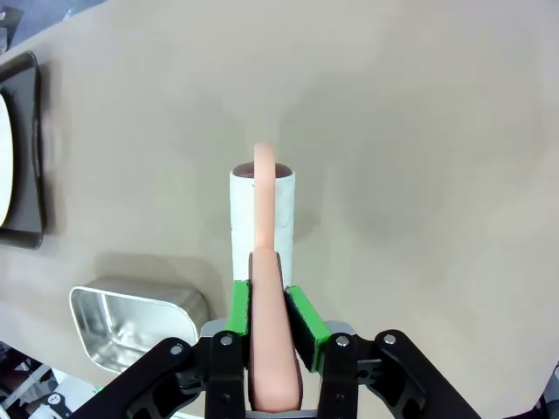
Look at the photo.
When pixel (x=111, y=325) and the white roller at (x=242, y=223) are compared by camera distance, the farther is pixel (x=111, y=325).
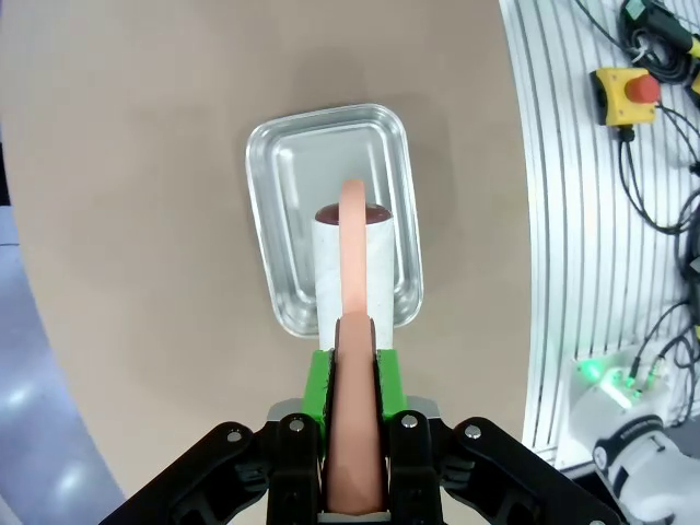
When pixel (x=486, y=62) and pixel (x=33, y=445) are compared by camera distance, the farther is pixel (x=33, y=445).
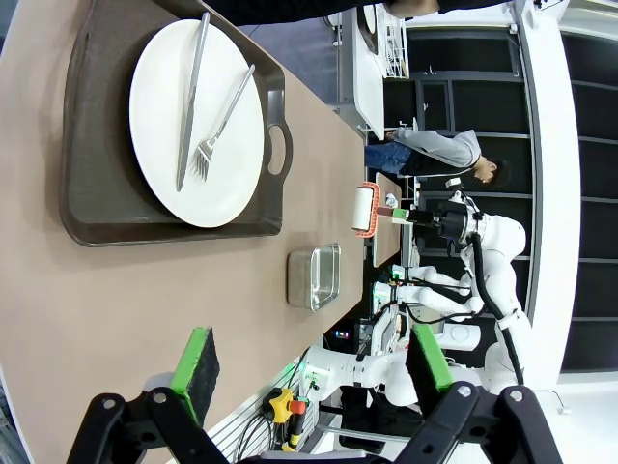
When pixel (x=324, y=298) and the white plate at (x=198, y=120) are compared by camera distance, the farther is pixel (x=324, y=298).
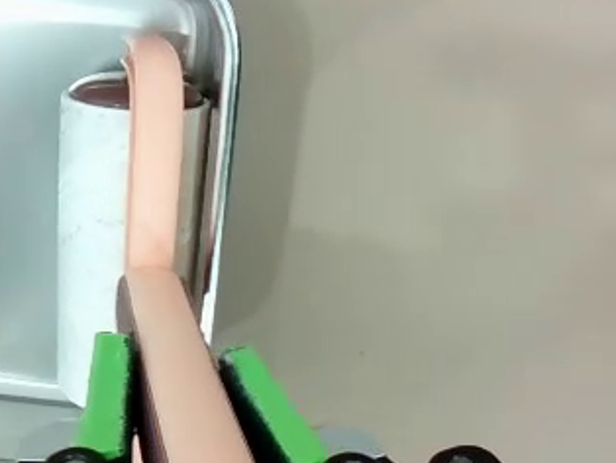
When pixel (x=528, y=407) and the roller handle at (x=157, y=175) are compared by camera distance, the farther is pixel (x=528, y=407).
